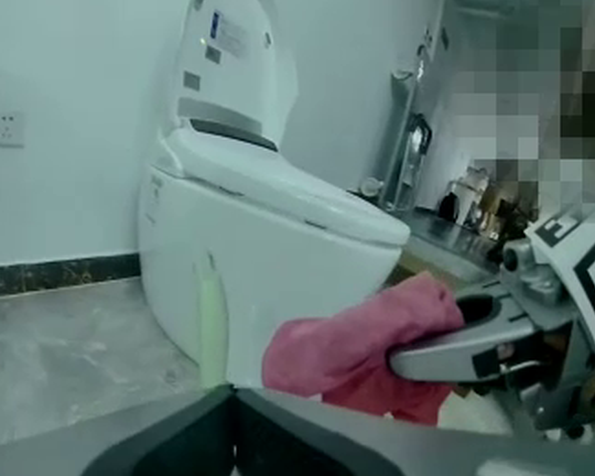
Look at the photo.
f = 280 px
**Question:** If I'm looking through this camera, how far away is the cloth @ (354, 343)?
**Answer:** 203 mm

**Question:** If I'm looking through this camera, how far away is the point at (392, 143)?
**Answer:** 1948 mm

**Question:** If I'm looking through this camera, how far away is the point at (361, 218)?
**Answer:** 424 mm

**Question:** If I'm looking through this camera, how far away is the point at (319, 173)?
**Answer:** 1424 mm

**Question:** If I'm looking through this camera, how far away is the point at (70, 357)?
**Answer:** 434 mm

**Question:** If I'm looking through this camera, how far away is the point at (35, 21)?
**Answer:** 340 mm

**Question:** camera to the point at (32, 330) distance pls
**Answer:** 437 mm

